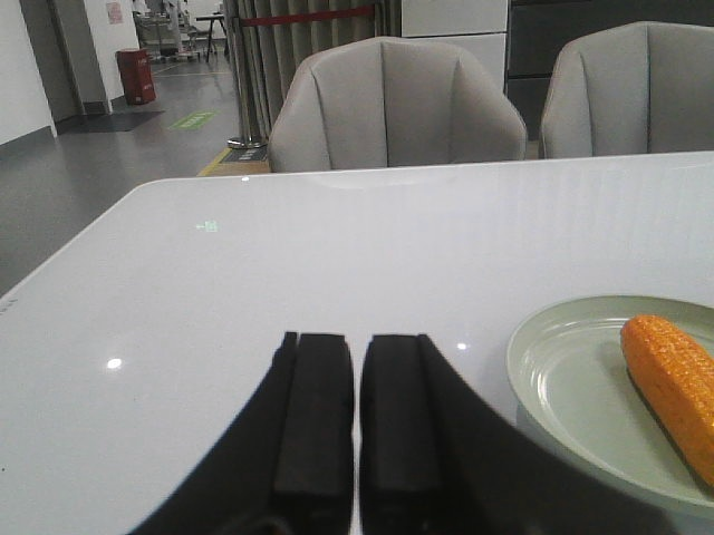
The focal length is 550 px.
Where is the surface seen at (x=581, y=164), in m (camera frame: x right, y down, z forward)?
(0.339, -0.119, 0.833)

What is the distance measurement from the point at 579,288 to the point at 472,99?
2.124 ft

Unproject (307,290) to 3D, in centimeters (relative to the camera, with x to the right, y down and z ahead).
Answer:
(-4.9, 4.7, 53.2)

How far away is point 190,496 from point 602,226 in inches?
24.72

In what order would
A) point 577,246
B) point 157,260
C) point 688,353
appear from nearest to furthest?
1. point 688,353
2. point 577,246
3. point 157,260

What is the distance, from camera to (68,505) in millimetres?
317

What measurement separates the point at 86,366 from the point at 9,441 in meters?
0.083

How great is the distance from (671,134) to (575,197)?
0.555 meters

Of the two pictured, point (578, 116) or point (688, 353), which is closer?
point (688, 353)

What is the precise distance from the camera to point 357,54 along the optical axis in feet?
3.638

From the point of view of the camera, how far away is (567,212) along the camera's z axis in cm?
66.4

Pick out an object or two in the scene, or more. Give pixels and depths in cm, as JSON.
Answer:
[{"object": "plate", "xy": [569, 386], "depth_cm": 36.2}]

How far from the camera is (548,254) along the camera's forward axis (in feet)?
1.853

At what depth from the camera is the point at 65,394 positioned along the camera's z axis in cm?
41.2

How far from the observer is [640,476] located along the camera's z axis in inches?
11.51

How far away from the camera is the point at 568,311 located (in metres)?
0.415

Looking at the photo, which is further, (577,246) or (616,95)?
(616,95)

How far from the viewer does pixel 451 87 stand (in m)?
1.086
